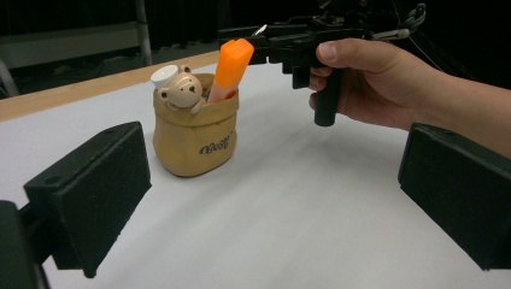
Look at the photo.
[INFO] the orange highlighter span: 2.3 inches.
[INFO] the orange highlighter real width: 0.8 inches.
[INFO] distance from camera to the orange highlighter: 7.6 inches.
